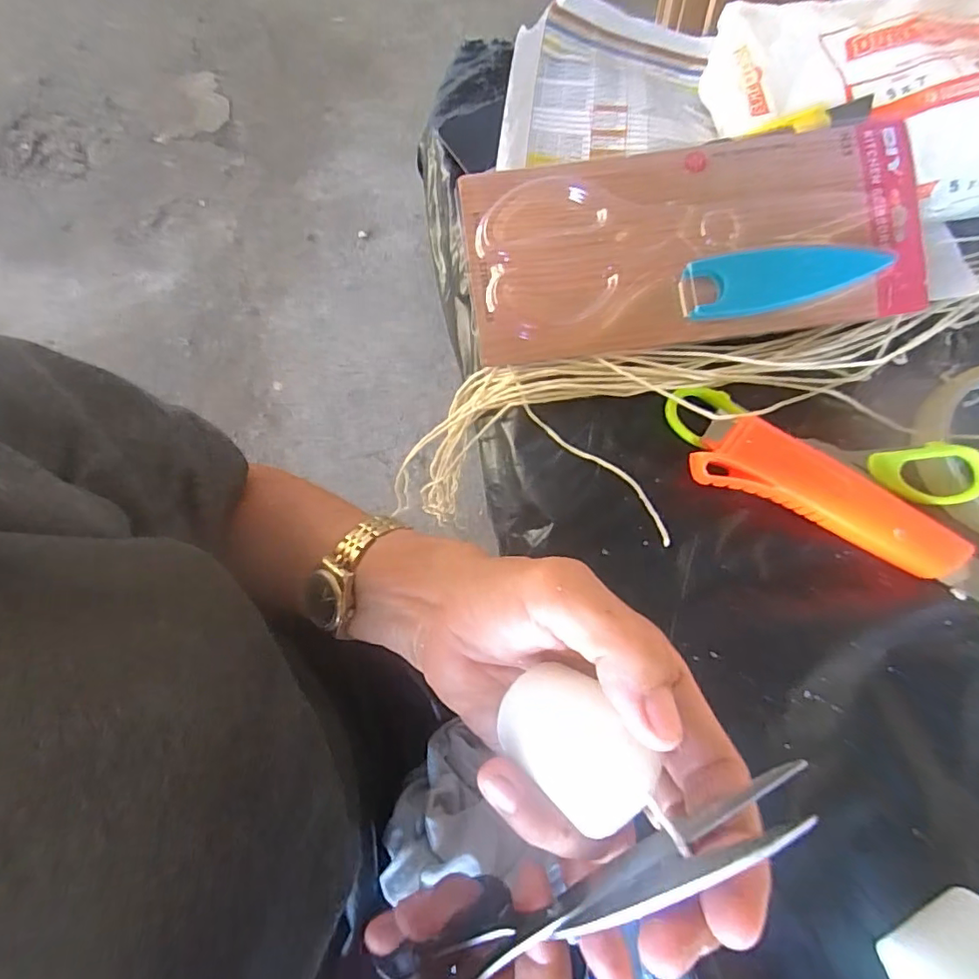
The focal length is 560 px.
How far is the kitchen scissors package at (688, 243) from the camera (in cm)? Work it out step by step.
Edges: (468, 275), (919, 213)
Actual span ≈ 24.1 cm
Apparent span = sqrt((919 - 468)^2 + (275 - 213)^2) = 455 px
Depth = focal length * actual span / apparent span = 560 * 24.1 / 455 = 29.7 cm
